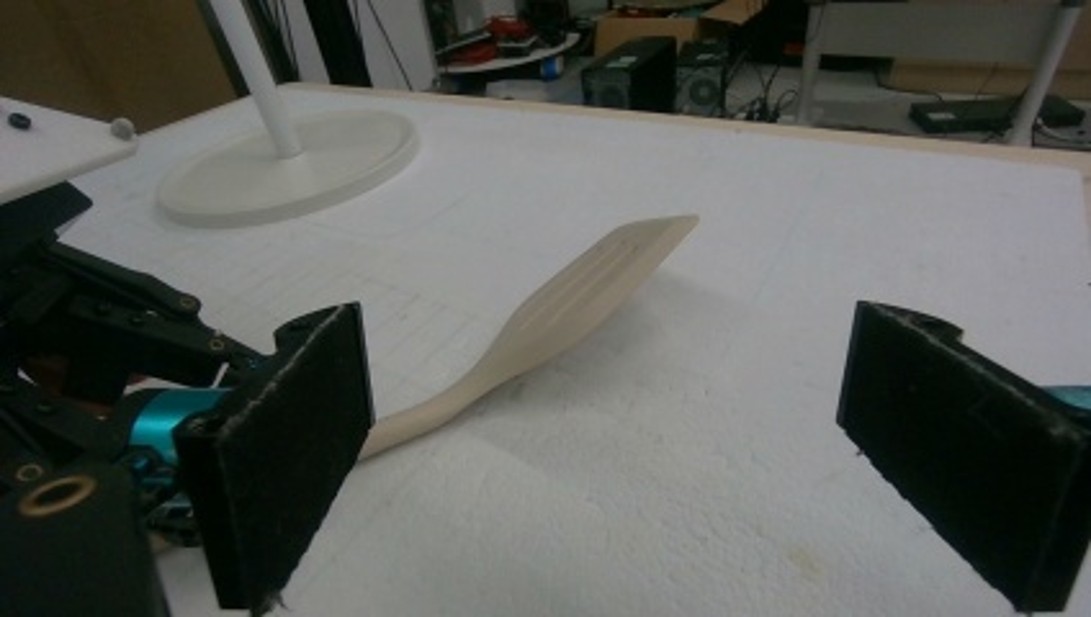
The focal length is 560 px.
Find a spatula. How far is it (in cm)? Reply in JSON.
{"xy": [593, 291], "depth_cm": 20.9}
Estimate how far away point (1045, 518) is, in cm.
5.8
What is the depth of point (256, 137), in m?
0.515
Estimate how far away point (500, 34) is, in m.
2.965
